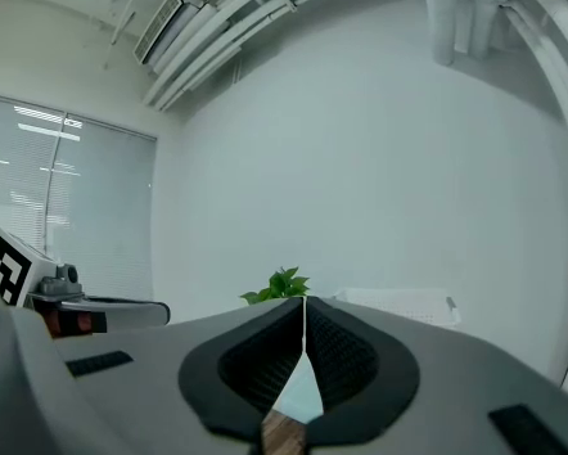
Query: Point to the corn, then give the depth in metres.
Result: Not in this picture.
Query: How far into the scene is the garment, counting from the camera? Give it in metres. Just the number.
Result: No garment in this image.
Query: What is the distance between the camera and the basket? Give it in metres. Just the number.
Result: 0.56
